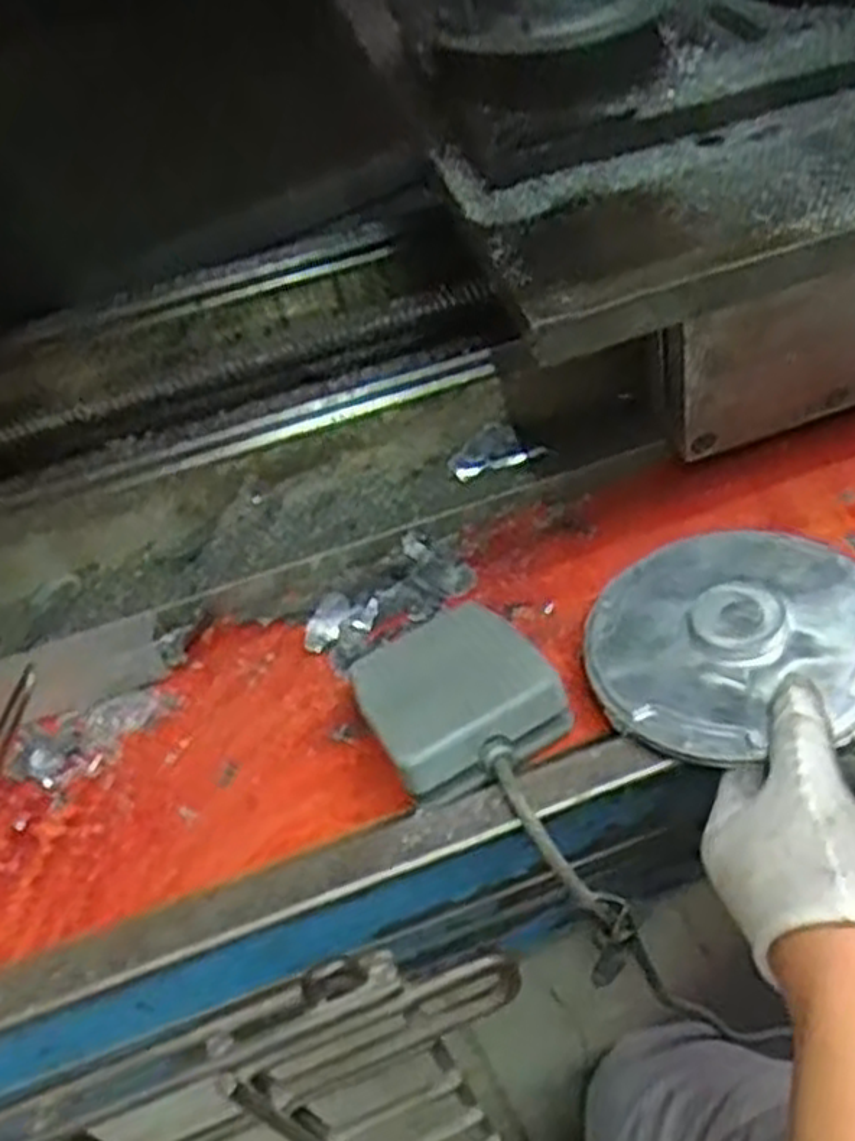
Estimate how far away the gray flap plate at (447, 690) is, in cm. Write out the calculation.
Edges: (383, 750), (547, 659)
Actual size: about 8.5 cm
Size in the image = sqrt((547 - 383)^2 + (750 - 659)^2) = 188 px
Focal length: about 1040 px
Depth = focal length * actual size / size in the image = 1040 * 8.5 / 188 = 47.0 cm
